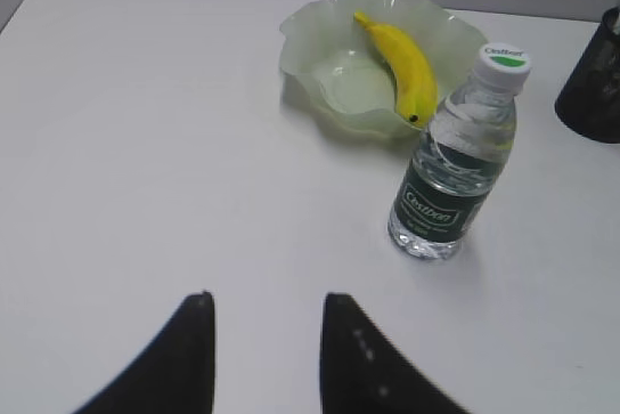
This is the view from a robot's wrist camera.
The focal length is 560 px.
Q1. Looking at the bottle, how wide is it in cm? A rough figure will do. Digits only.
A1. 6

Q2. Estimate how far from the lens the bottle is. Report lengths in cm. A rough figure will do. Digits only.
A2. 36

